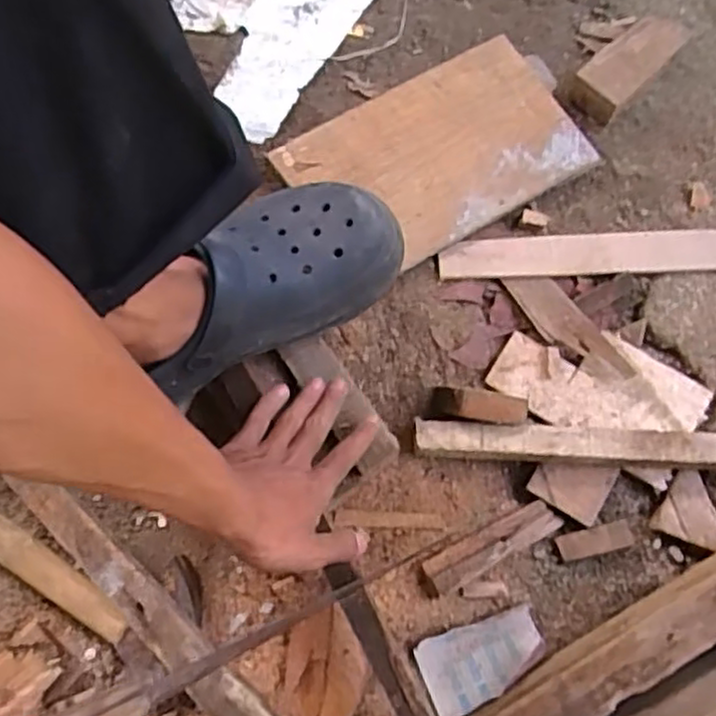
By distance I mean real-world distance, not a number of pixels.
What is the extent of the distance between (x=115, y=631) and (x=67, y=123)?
40.2 centimetres

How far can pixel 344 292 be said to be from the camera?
54.0 centimetres

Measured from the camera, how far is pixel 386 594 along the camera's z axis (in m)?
0.59

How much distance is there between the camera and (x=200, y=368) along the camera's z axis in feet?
1.72

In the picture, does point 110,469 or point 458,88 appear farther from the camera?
point 458,88

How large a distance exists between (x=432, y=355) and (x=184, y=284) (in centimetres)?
25.1

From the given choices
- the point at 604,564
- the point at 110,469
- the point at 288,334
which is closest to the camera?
the point at 110,469

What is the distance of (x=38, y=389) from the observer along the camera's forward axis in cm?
27.1

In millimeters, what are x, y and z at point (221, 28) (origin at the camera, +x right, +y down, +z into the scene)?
(-141, -340, 751)

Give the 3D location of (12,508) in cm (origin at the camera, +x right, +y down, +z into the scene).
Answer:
(-28.6, 12.4, 60.9)

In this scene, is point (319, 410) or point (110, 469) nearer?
point (110, 469)

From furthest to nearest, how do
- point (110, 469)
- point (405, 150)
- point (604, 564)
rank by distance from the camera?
point (405, 150) > point (604, 564) > point (110, 469)

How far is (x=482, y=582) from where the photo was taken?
0.60 meters

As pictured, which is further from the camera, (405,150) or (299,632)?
(405,150)

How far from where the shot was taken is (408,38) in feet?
2.47

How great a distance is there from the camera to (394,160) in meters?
0.70

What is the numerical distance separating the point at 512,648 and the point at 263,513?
266mm

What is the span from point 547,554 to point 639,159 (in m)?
0.39

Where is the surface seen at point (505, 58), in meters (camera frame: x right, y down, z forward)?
(0.150, -0.304, 0.737)

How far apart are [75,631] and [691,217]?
2.147ft

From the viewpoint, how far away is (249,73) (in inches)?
29.21

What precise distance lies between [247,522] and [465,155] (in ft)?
1.43

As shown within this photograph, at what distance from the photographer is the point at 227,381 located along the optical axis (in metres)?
0.58
